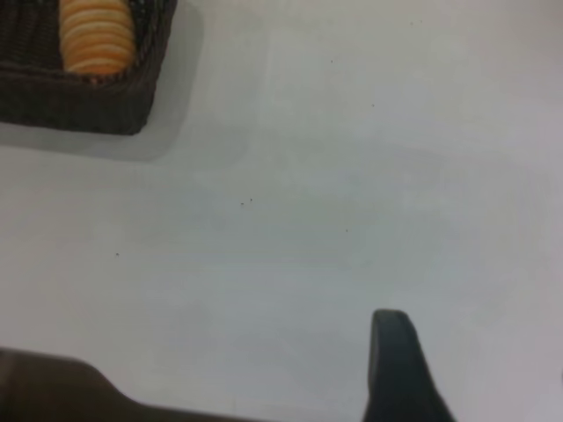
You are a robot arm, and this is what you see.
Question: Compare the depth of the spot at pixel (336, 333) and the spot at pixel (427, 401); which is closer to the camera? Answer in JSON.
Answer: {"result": "spot at pixel (427, 401)"}

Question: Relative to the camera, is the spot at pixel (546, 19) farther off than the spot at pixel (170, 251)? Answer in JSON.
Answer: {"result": true}

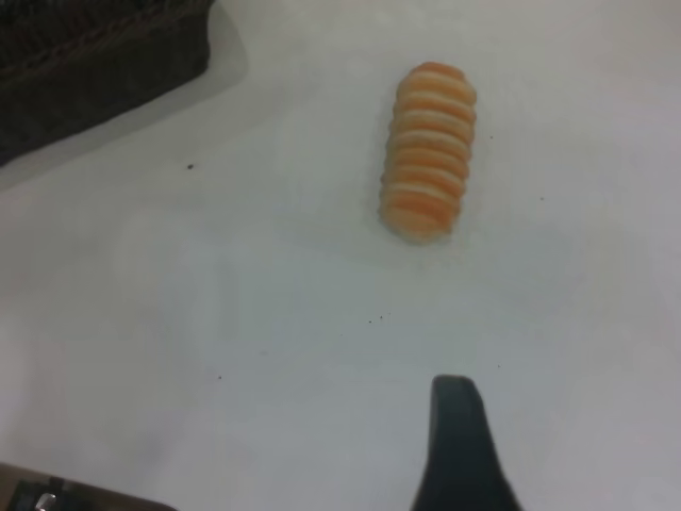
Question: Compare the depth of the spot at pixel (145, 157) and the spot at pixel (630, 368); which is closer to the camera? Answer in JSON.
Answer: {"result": "spot at pixel (630, 368)"}

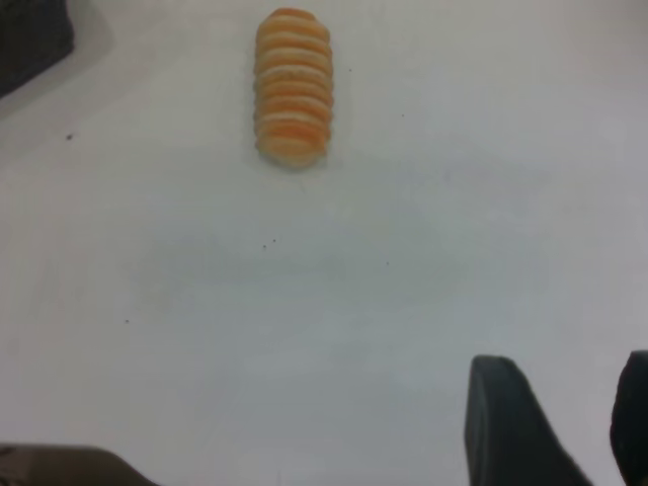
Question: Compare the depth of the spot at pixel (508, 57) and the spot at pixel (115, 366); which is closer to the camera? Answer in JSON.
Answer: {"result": "spot at pixel (115, 366)"}

